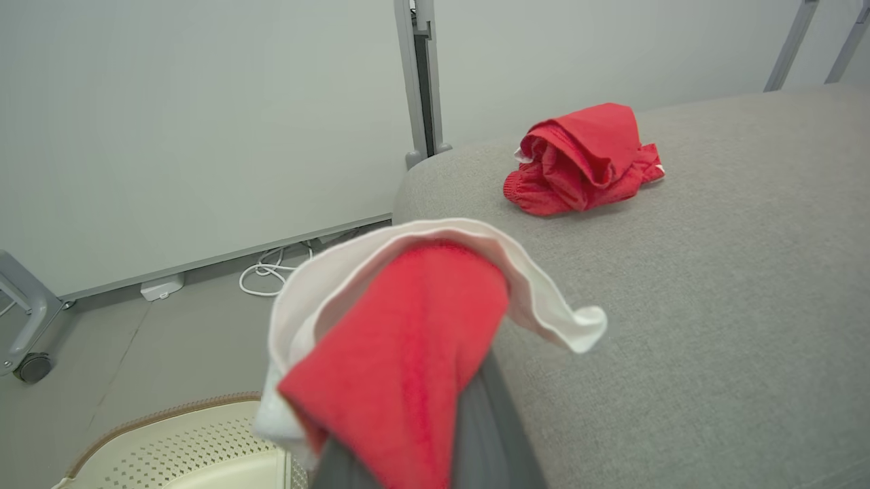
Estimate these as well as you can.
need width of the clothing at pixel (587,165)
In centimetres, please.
Around 8.7 centimetres across.
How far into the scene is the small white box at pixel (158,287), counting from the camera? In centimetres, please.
The depth is 82.8 centimetres.
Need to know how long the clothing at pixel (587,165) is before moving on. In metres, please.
Around 0.133 metres long.
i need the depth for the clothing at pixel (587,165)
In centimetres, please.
Estimated at 27.9 centimetres.
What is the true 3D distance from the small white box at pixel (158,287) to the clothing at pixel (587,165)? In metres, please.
Roughly 1.013 metres in a straight line.
